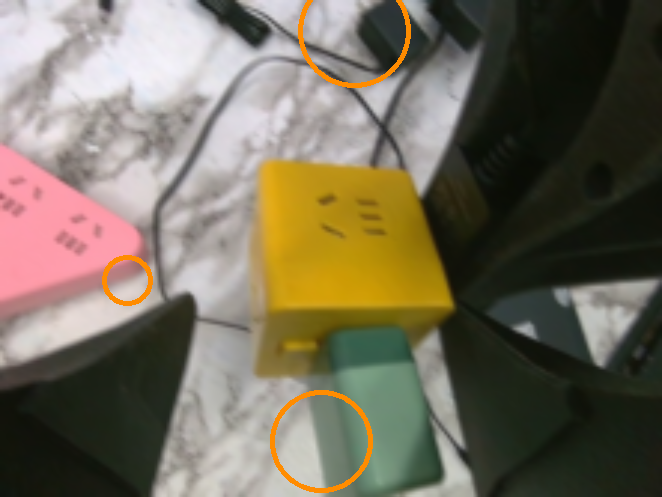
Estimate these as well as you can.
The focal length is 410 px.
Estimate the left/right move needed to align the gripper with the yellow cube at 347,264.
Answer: 0.011 m to the right
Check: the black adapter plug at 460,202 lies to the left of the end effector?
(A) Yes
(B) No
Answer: (B)
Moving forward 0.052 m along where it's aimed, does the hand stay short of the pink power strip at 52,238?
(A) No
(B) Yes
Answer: (B)
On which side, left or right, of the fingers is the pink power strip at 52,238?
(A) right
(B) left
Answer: (B)
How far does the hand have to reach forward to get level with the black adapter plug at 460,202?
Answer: 0.018 m
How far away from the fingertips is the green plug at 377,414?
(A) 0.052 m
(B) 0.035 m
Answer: (A)
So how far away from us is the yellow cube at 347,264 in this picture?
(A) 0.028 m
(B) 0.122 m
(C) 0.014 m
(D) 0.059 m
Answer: (B)
